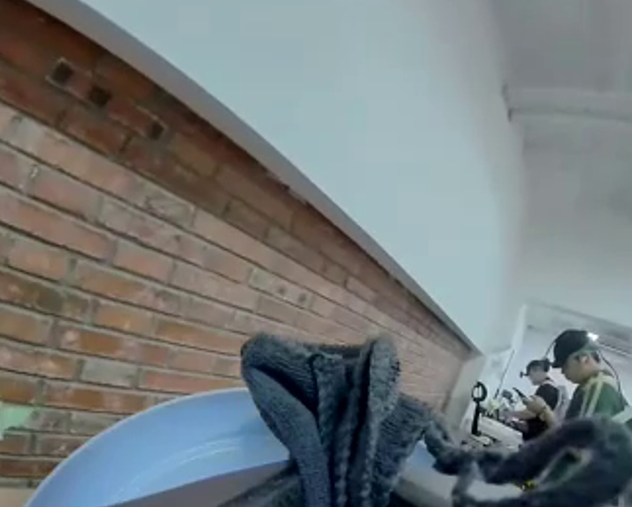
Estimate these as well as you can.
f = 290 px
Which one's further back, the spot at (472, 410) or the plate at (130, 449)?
The spot at (472, 410).
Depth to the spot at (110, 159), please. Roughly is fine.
19 inches.
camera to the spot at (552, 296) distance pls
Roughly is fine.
99 inches.
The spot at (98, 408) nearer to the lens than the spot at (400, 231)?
Yes.
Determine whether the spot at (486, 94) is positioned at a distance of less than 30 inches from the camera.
No.
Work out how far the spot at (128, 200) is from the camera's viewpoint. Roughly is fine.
21 inches.
